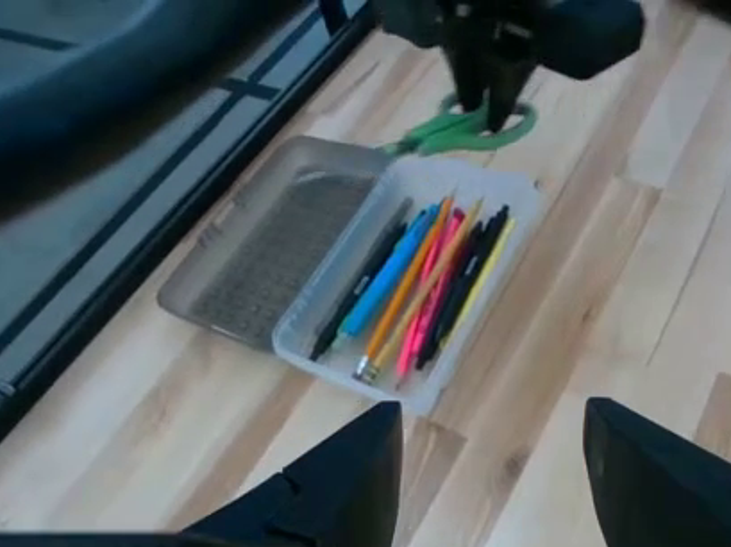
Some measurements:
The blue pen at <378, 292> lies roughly 14.1 inches from the fingertips.
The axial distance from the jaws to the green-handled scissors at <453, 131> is 12.9 inches.
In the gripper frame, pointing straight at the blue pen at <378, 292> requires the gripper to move down.
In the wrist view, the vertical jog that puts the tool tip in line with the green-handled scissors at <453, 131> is 1.8 inches up.
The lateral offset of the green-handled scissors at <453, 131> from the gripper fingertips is 0.2 inches left.
